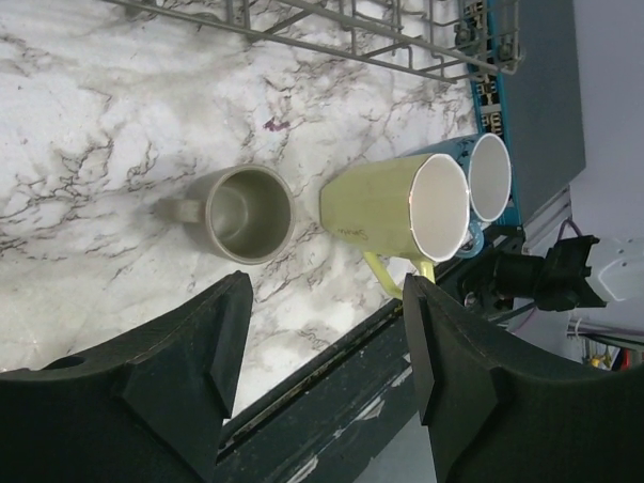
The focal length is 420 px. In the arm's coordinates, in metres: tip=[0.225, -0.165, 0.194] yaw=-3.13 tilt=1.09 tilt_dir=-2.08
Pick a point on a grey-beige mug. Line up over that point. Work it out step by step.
Grey-beige mug: pixel (236, 211)
Where the gripper would land: (148, 260)
Error right in the image ≈ 0.060 m
Error up in the image ≈ 0.034 m
Image right, in the arm's axes = (cos(yaw), sin(yaw)) = (cos(-3.13), sin(-3.13)) = (-1.000, -0.012)
Image up, in the arm's axes = (-sin(yaw), cos(yaw)) = (0.012, -1.000)
Move = error right * image right + error up * image up = 0.060 * (-1.000, -0.012) + 0.034 * (0.012, -1.000) = (-0.060, -0.035) m
Target = tip + move = (0.225, -0.165) + (-0.060, -0.035) = (0.165, -0.200) m
Length of the move = sqrt((-0.060)^2 + (-0.035)^2) = 0.069 m
Lined up already (within 0.02 m)? 0.069 >= 0.02, so no
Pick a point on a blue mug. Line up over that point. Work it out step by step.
Blue mug: pixel (481, 154)
Where the gripper would land: (148, 260)
Error right in the image ≈ 0.277 m
Error up in the image ≈ 0.094 m
Image right, in the arm's axes = (cos(yaw), sin(yaw)) = (cos(-3.13), sin(-3.13)) = (-1.000, -0.012)
Image up, in the arm's axes = (-sin(yaw), cos(yaw)) = (0.012, -1.000)
Move = error right * image right + error up * image up = 0.277 * (-1.000, -0.012) + 0.094 * (0.012, -1.000) = (-0.276, -0.097) m
Target = tip + move = (0.225, -0.165) + (-0.276, -0.097) = (-0.051, -0.262) m
Length of the move = sqrt((-0.276)^2 + (-0.097)^2) = 0.293 m
Lined up already (within 0.02 m)? 0.293 >= 0.02, so no
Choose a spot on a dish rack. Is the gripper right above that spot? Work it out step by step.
Dish rack: pixel (404, 20)
Where the gripper would land: (148, 260)
Error right in the image ≈ 0.260 m
Error up in the image ≈ 0.248 m
Image right, in the arm's axes = (cos(yaw), sin(yaw)) = (cos(-3.13), sin(-3.13)) = (-1.000, -0.012)
Image up, in the arm's axes = (-sin(yaw), cos(yaw)) = (0.012, -1.000)
Move = error right * image right + error up * image up = 0.260 * (-1.000, -0.012) + 0.248 * (0.012, -1.000) = (-0.257, -0.251) m
Target = tip + move = (0.225, -0.165) + (-0.257, -0.251) = (-0.032, -0.416) m
Length of the move = sqrt((-0.257)^2 + (-0.251)^2) = 0.359 m
Lined up (within 0.02 m)? 0.359 >= 0.02, so no
